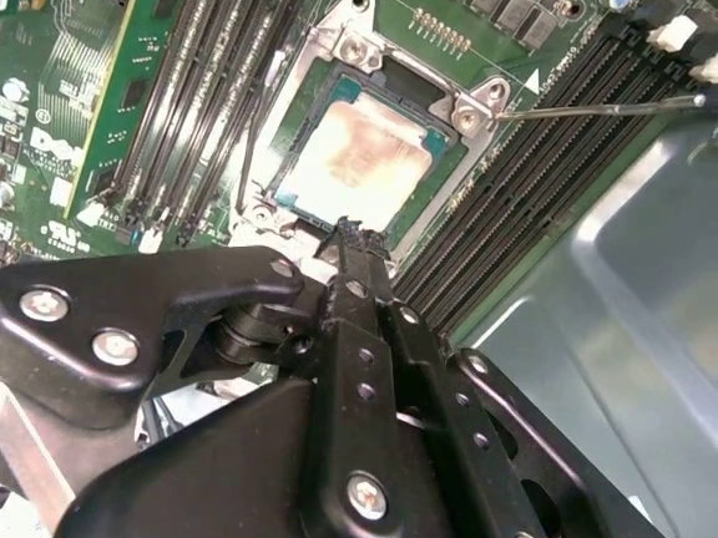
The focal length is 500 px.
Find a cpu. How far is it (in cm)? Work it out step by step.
Pixel: (357, 163)
Endpoints: (326, 220), (395, 112)
Apparent span = sqrt((395 - 326)^2 + (220 - 112)^2) = 128 px
True span ≈ 4.7 cm
Depth = focal length * true span / apparent span = 500 * 4.7 / 128 = 18.4 cm
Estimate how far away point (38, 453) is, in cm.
6.2
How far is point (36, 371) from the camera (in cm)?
6.4
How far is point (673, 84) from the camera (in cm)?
16.5
